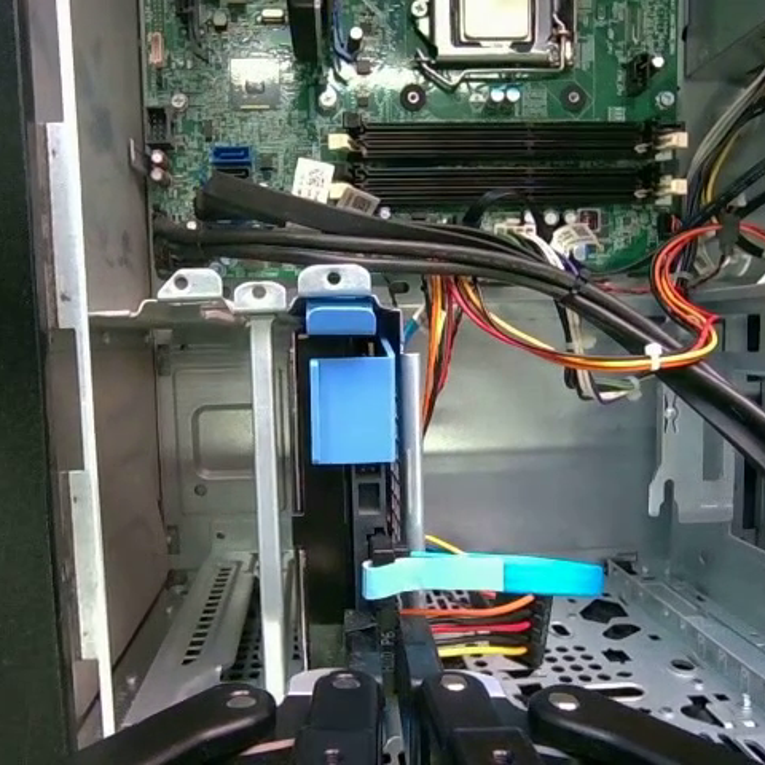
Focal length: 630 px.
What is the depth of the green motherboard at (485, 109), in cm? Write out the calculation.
True span ≈ 24.4 cm
Opposite edges: (147, 109), (676, 109)
Apparent span = 676 - 147 = 529 px
Distance from the camera = focal length · true span / apparent span = 630 · 24.4 / 529 = 29.1 cm
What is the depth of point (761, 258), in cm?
28.7
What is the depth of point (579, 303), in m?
0.24
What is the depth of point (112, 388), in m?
0.23
